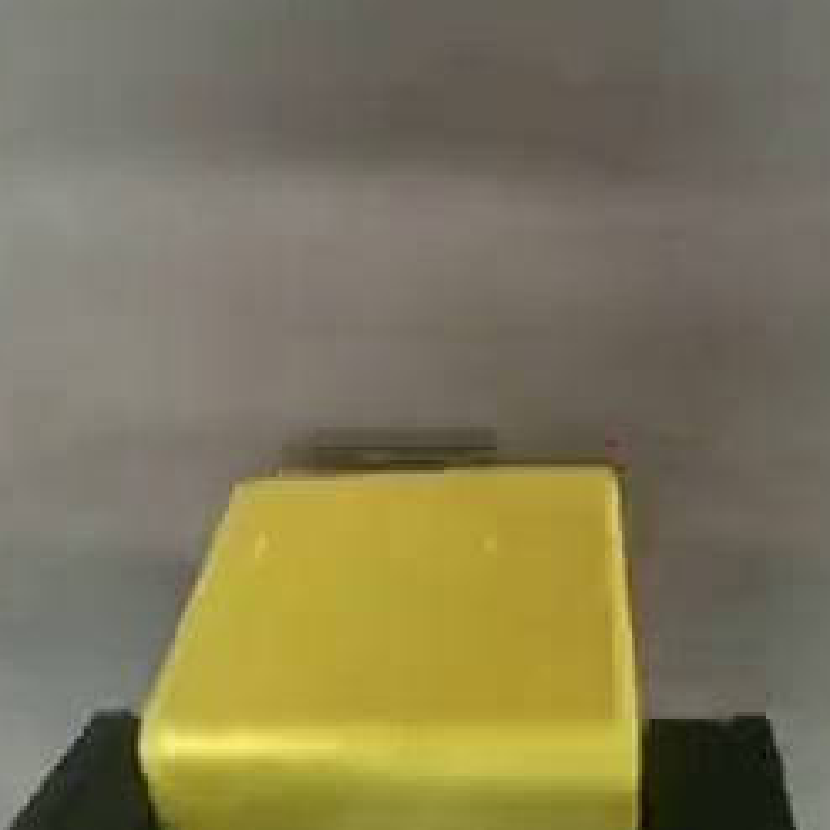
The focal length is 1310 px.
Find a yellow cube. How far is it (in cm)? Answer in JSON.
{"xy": [388, 737], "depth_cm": 11.8}
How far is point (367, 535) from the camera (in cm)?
15.0
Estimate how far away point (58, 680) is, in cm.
21.0
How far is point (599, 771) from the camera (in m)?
0.115
